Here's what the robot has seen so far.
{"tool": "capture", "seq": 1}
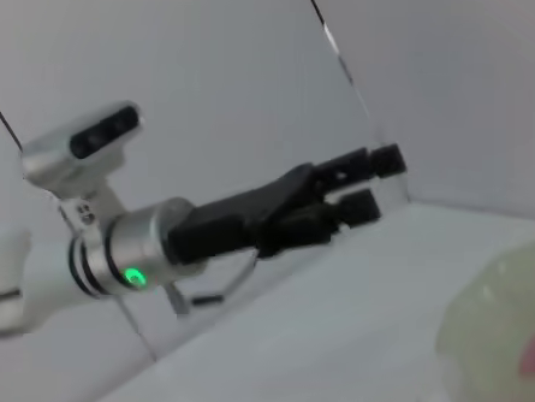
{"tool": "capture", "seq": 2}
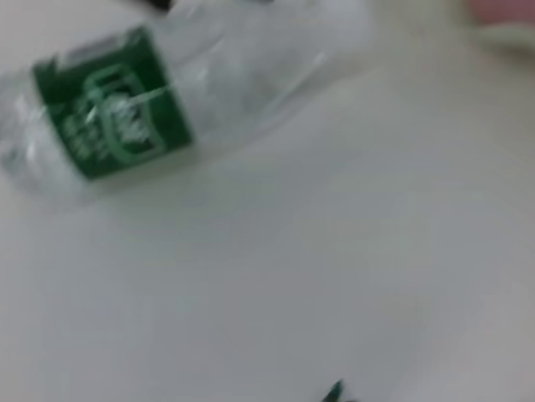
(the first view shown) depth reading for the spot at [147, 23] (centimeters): 85.6
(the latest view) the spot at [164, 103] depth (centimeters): 30.3
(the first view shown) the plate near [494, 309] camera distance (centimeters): 56.6
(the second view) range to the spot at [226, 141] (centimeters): 34.9
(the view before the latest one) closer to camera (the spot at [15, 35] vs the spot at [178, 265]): spot at [178, 265]
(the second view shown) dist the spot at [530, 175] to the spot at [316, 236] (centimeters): 9.8
